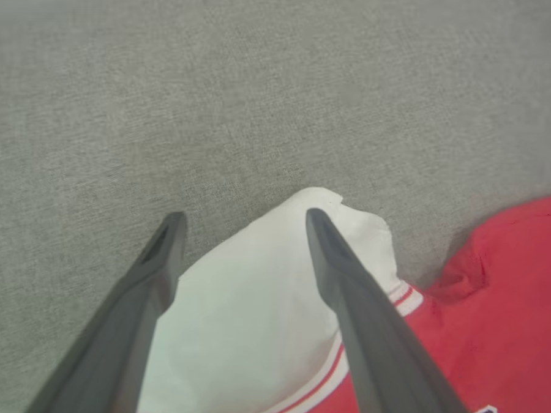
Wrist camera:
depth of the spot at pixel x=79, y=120 15.7 cm.
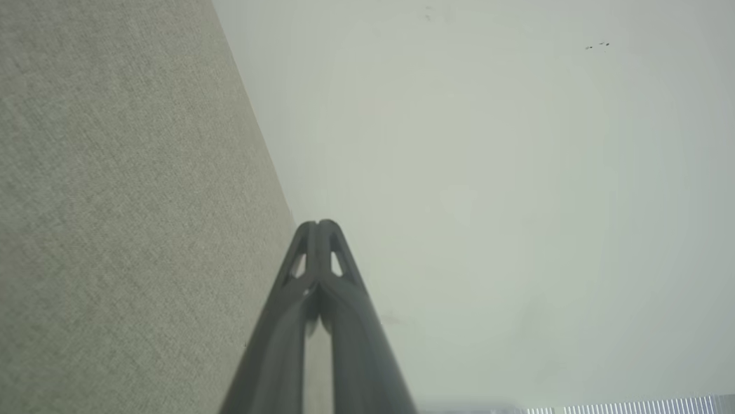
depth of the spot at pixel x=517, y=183 73.1 cm.
